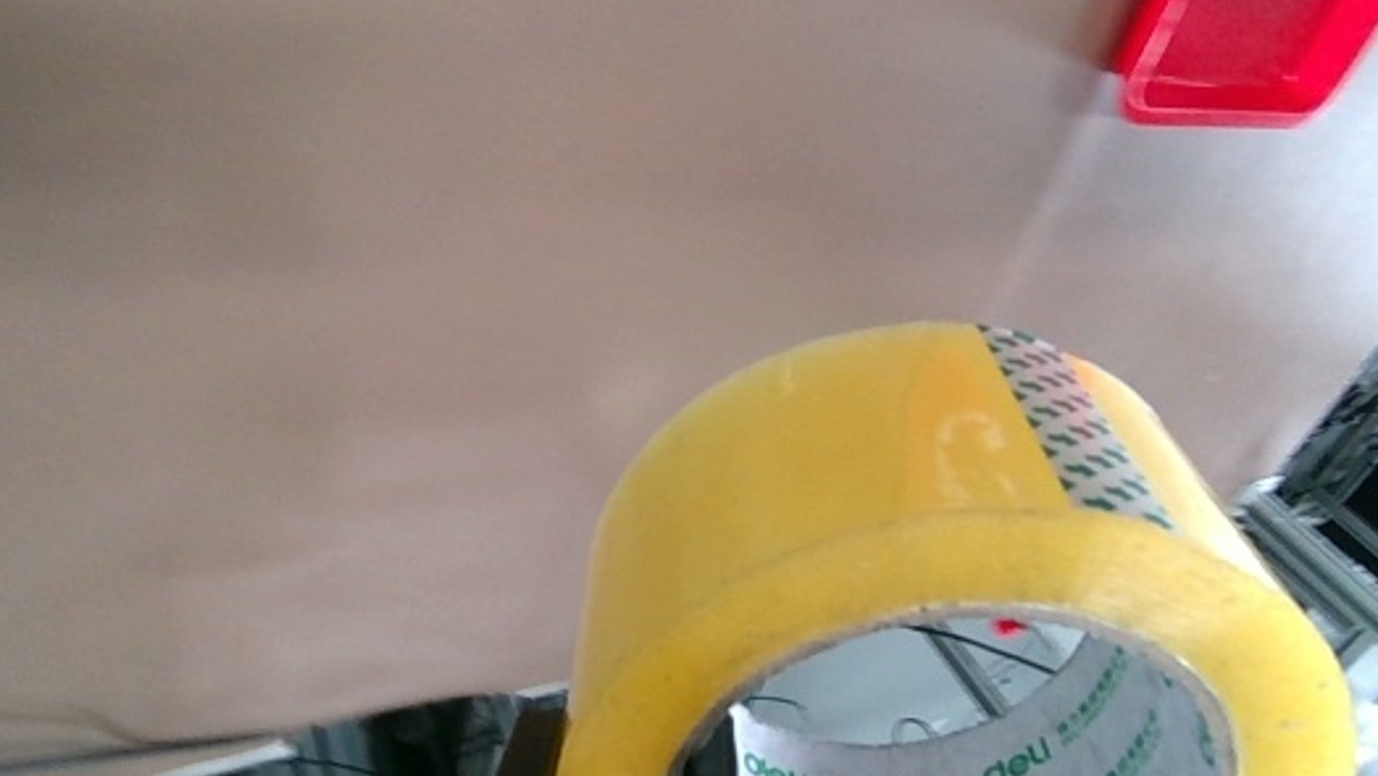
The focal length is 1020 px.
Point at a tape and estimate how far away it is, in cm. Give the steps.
Pixel: (887, 477)
Edge pixels: (578, 647), (1330, 655)
Apparent span = sqrt((1330 - 578)**2 + (655 - 647)**2) = 752 px
Actual span ~ 9.9 cm
Depth = focal length * actual span / apparent span = 1020 * 9.9 / 752 = 13.4 cm
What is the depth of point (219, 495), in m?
0.61
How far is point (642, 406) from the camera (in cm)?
73.1
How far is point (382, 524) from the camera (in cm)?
68.5
